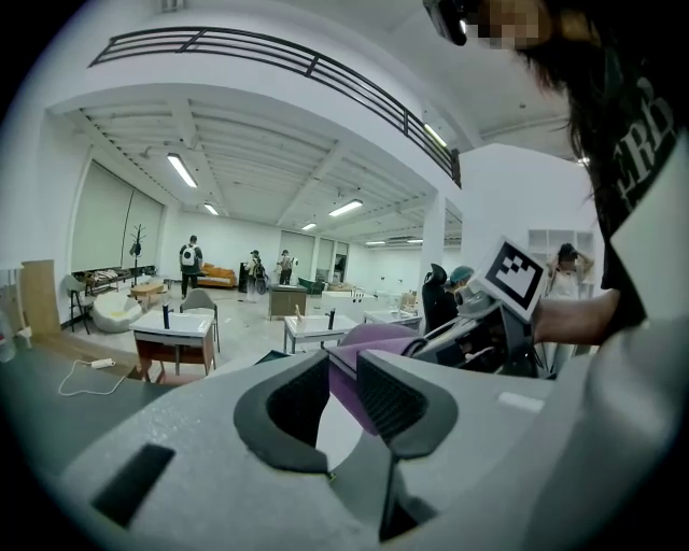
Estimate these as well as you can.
Between the spot at pixel <266, 213> and the spot at pixel <243, 319>, the one that comes first in depth is the spot at pixel <243, 319>.
The depth gap between the spot at pixel <452, 335> and the farther spot at pixel <224, 354> is 1.59m.
The spot at pixel <354, 122> appears at a camera distance of 1.31m.
The distance separating the spot at pixel <439, 152> and the spot at pixel <224, 354> is roughly 4.88m.
